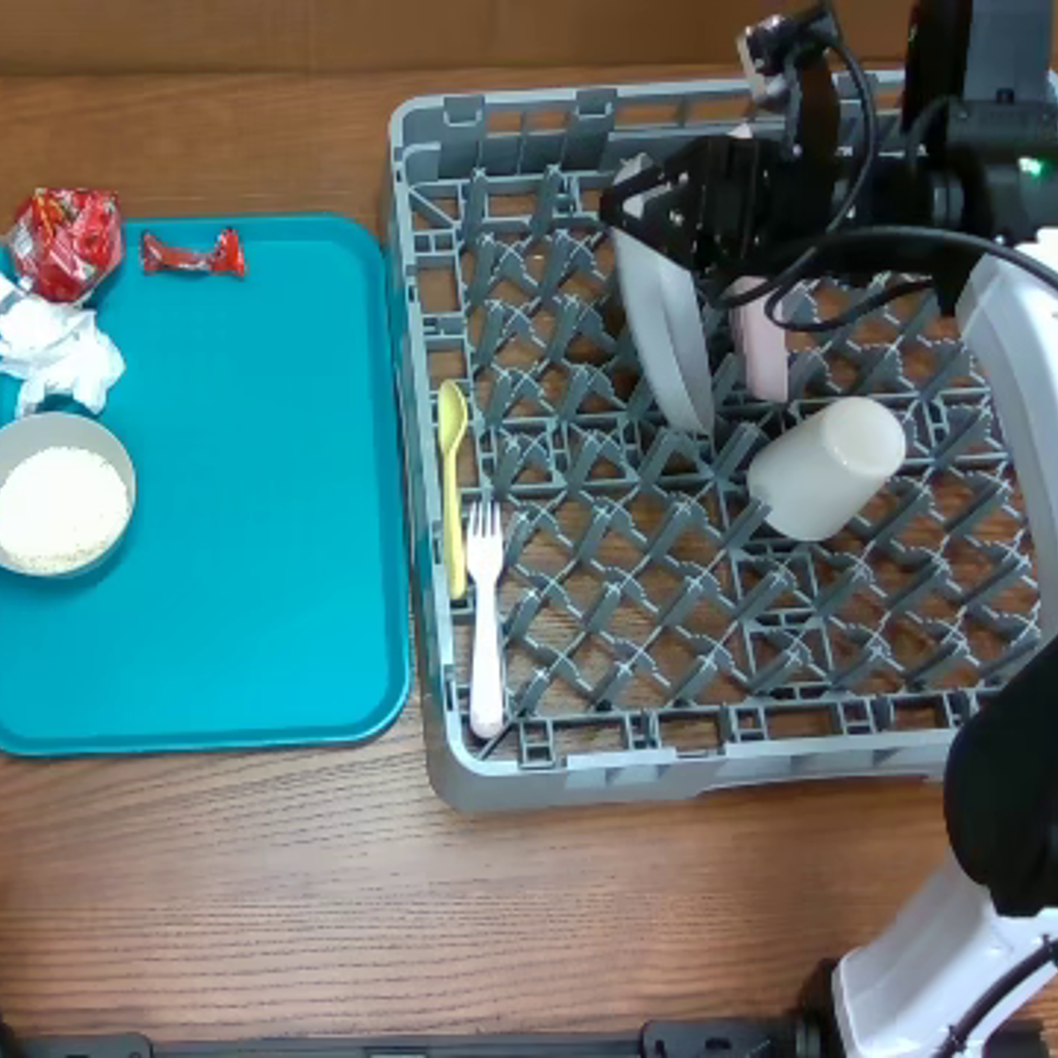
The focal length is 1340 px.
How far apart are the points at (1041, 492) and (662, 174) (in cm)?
28.0
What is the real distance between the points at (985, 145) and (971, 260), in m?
0.051
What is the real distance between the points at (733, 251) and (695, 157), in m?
0.056
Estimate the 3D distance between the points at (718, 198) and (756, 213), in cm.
2.2
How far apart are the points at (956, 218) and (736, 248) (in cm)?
12.5
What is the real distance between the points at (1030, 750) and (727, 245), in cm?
30.4
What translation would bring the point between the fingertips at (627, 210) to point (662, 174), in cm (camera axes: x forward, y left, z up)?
-5.6, -0.6, 0.5
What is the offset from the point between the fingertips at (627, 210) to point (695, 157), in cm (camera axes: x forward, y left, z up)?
-7.9, -1.7, 0.8
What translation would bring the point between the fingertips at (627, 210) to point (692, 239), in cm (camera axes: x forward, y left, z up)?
-7.4, -1.7, -3.3
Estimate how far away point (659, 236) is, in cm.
71.6
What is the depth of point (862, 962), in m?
0.665
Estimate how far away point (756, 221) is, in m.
0.675
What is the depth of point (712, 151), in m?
0.679
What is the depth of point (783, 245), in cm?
68.3
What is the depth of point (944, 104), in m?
0.602
